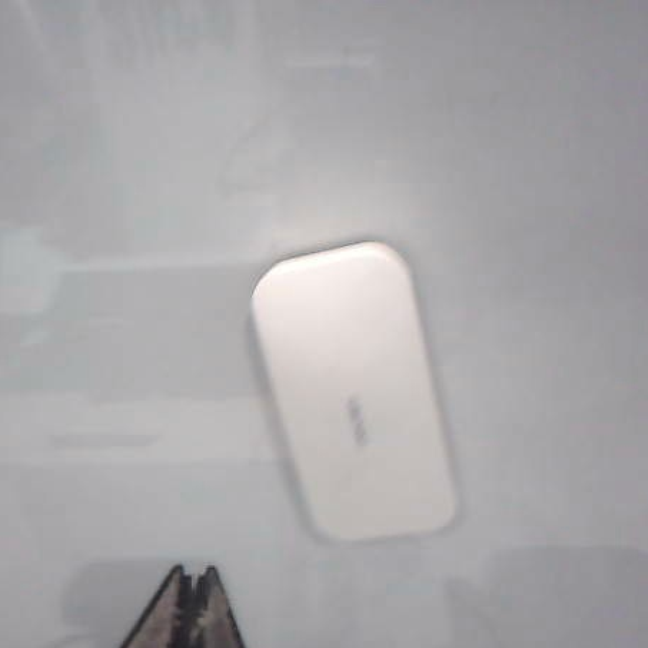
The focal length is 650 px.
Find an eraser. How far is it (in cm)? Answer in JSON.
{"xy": [355, 389], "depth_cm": 26.1}
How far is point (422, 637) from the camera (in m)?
0.307
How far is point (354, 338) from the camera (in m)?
0.253
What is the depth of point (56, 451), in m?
0.299
